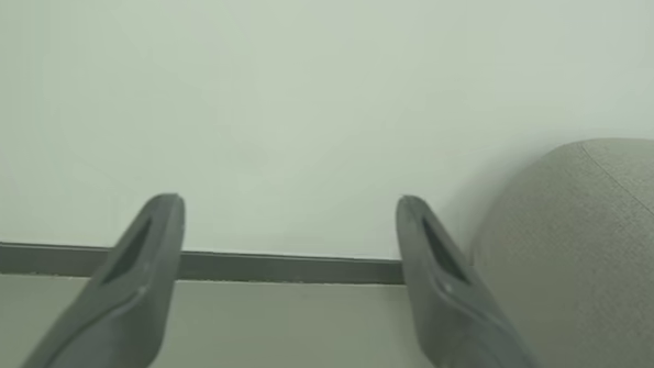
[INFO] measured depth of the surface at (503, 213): 702 mm
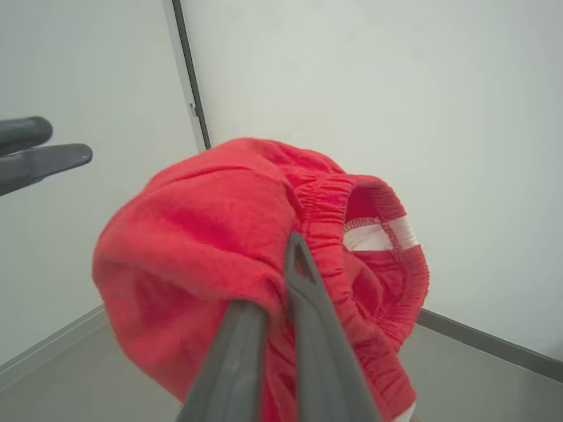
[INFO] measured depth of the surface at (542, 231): 426 mm
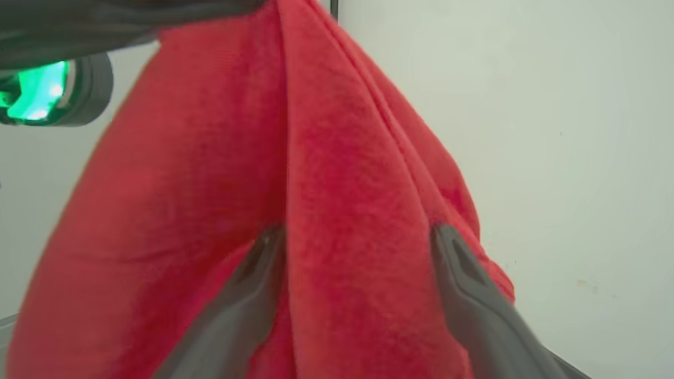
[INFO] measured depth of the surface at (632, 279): 466 mm
